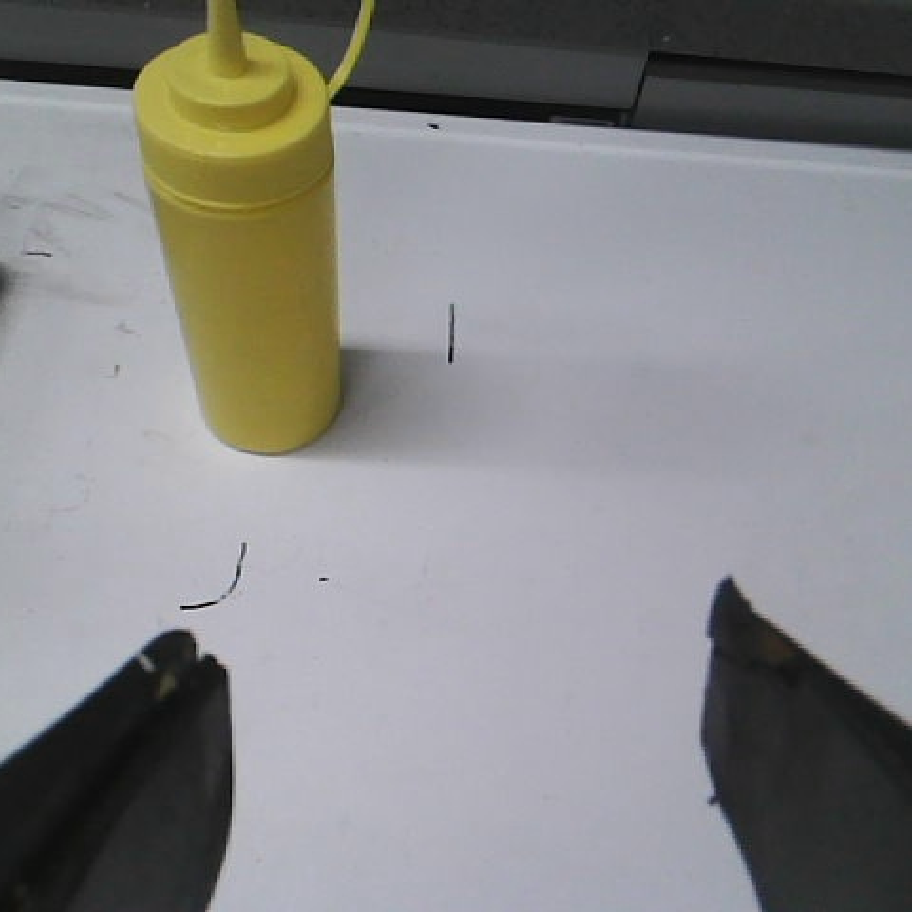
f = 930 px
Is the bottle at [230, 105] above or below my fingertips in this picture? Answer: Above.
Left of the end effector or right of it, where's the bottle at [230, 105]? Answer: Left.
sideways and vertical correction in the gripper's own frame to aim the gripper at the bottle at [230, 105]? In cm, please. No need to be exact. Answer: 7cm to the left, then 6cm up.
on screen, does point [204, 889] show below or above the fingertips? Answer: Below.
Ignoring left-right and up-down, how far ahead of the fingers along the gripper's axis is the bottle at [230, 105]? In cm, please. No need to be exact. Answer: About 19cm.
